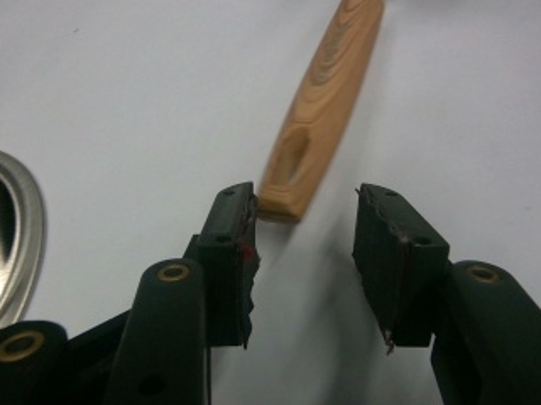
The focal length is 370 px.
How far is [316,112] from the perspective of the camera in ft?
0.388

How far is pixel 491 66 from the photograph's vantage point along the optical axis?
14.2 centimetres

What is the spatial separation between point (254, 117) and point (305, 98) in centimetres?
3.2

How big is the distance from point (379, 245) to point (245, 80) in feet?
0.359

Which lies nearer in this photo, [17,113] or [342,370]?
[342,370]

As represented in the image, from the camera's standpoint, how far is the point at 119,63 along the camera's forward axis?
18.7cm

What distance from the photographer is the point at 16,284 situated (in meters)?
0.123

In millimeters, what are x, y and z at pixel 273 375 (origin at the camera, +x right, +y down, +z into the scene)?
(1, 46, 97)

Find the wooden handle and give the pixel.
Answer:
(323, 105)

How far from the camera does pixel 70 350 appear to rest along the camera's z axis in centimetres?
5.9

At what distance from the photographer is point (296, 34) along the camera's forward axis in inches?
6.84

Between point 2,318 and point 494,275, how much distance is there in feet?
0.458

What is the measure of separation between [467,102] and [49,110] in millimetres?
184

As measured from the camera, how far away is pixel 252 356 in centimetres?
10.0

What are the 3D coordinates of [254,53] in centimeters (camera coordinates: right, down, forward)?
(-0.8, -7.0, 17.1)

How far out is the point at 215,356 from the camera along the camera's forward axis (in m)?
0.102

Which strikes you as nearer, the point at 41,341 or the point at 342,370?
the point at 41,341
